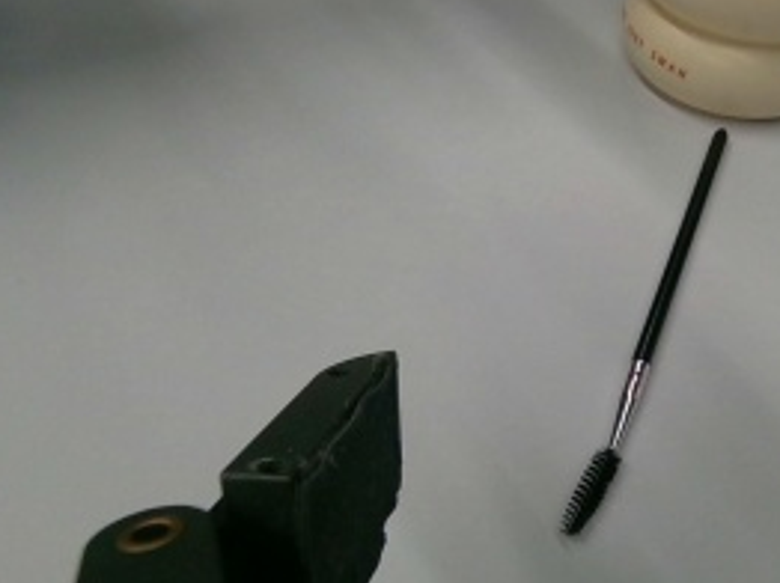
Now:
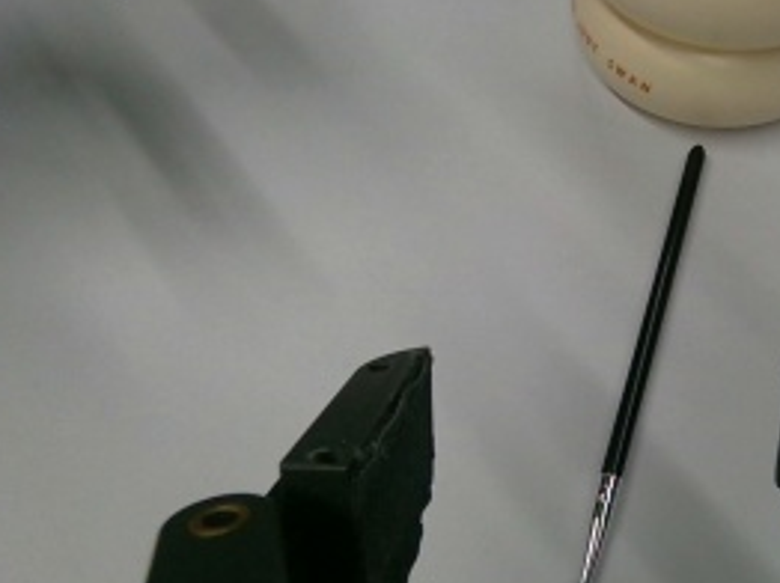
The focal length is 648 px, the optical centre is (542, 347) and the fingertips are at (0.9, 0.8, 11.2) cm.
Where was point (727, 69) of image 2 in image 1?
[752, 64]
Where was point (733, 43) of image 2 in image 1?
[761, 35]
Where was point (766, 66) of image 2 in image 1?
out of view
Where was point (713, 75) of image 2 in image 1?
[740, 67]
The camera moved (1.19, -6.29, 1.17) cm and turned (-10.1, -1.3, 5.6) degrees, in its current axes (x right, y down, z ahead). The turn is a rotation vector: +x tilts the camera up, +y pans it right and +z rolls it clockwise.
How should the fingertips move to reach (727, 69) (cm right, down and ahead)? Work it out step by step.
Match in image 1: (752, 64)
Lens distortion: small
With the camera's turn undone = (752, 64) rotated by (10.1, 1.3, -5.6) degrees = (753, -111)
Shift in y = -111 - 69 = -180 px
Pixels from centre = -111 - 347 = -458 px
Depth = (focal length * move down - pixels from centre * move ahead) / shift = (648 * (-6.29) - (-458) * 1.17) / (-180) = (-4075.92 - (-535.86)) / (-180) = -3540.06 / (-180) = 19.7 cm
Right of the camera = (x - centre x) * depth / focal length = (727 - 542) * 19.7 / 648 = 5.6 cm
Down from the camera = (y - centre y) * depth / focal length = (69 - 347) * 19.7 / 648 = -8.5 cm
From the fingertips = (right, down, depth) - fingertips = (5.6, -8.5, 19.7) - (0.9, 0.8, 11.2) = (4.7, -9.3, 8.5) cm
Between the fingers? no
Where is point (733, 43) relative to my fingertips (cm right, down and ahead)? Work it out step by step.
Match in image 1: (761, 35)
Lens distortion: small
With the camera's turn undone = (761, 35) rotated by (10.1, 1.3, -5.6) degrees = (762, -148)
Shift in y = -148 - 43 = -191 px
Pixels from centre = -148 - 347 = -495 px
Depth = (focal length * move down - pixels from centre * move ahead) / shift = (648 * (-6.29) - (-495) * 1.17) / (-191) = (-4075.92 - (-579.15)) / (-191) = -3496.77 / (-191) = 18.3 cm
Right of the camera ~ 5.5 cm
Down from the camera ~ -8.7 cm
From the fingertips = (right, down, depth) - fingertips = (5.5, -8.7, 18.3) - (0.9, 0.8, 11.2) = (4.6, -9.5, 7.1) cm
Between the fingers? no
